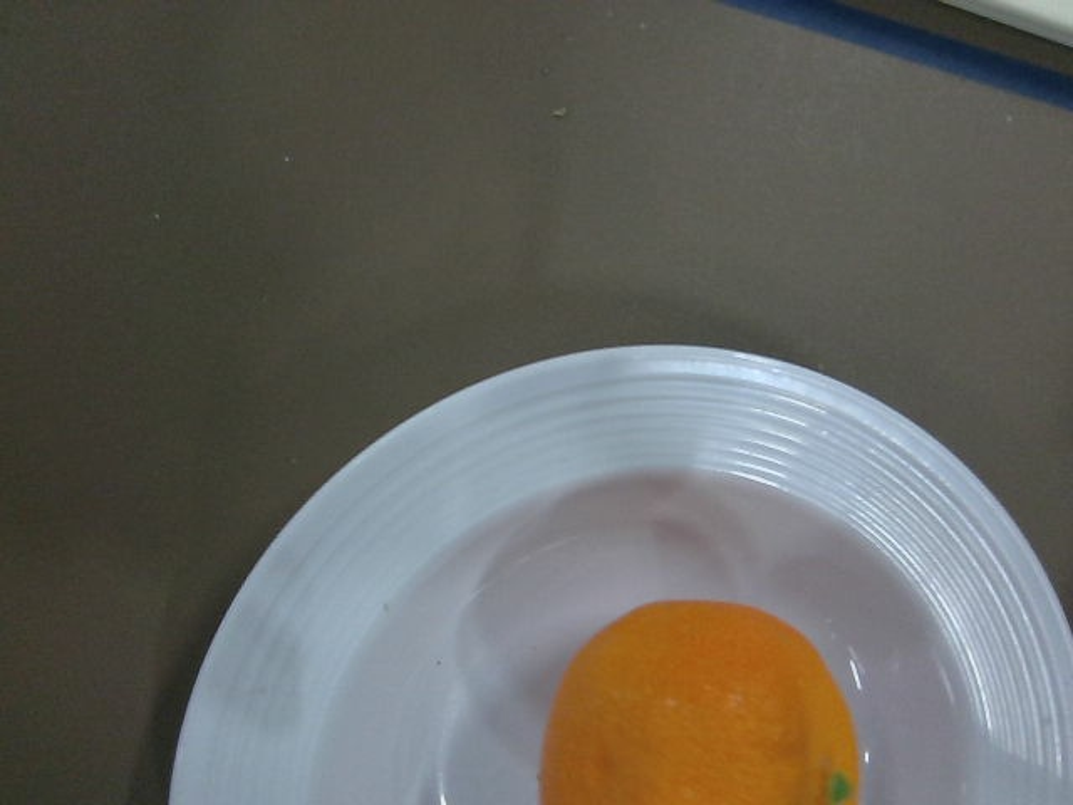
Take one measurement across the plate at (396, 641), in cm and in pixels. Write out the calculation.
Actual size ≈ 18.9 cm
Edges: (250, 576), (1043, 576)
Apparent size = 1043 - 250 = 793 px
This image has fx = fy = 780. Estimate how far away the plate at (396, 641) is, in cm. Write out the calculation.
Distance from the camera = focal length * actual size / apparent size = 780 * 18.9 / 793 = 18.6 cm
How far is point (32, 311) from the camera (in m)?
0.200
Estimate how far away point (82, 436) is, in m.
0.202
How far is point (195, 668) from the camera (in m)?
0.204
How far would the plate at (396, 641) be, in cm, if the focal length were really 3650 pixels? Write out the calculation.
Distance from the camera = focal length * actual size / apparent size = 3650 * 18.9 / 793 = 87.0 cm
